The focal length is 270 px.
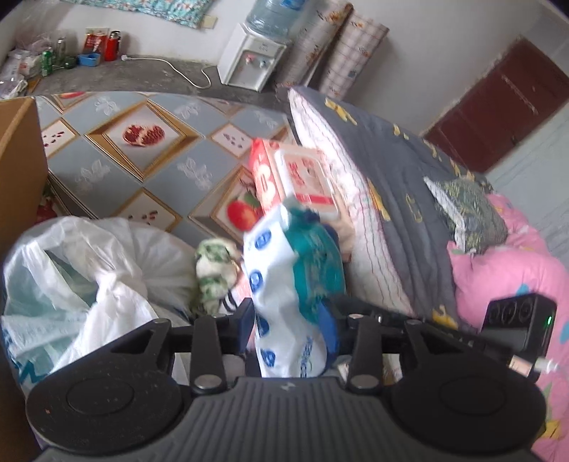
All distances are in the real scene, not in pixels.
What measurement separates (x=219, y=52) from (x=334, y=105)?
52.78 inches

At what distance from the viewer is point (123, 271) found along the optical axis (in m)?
0.147

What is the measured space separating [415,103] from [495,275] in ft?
7.539

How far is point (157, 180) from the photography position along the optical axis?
0.973 feet

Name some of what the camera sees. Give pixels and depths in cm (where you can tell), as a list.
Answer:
- brown cardboard box (18, 170)
- white plastic bag (85, 277): 13.8 cm
- grey quilt (391, 184): 47.4 cm
- fruit-patterned cover (149, 152): 30.9 cm

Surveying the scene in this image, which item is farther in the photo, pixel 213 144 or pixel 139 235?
pixel 213 144

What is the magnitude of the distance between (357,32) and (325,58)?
0.971 ft

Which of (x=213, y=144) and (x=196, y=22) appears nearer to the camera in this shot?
(x=213, y=144)

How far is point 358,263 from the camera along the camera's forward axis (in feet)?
1.116

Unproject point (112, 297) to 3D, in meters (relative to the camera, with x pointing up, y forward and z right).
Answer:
(-0.032, 0.130, -0.101)

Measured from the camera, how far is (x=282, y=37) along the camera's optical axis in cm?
117.0

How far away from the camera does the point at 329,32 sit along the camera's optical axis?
123.0 cm

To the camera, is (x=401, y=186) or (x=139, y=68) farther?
(x=139, y=68)

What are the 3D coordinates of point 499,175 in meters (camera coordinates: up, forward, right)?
(0.626, 1.826, 1.964)

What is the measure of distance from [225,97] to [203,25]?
1.731 ft

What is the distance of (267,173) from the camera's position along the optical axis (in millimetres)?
328

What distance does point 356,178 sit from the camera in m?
0.360

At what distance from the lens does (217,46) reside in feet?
4.181
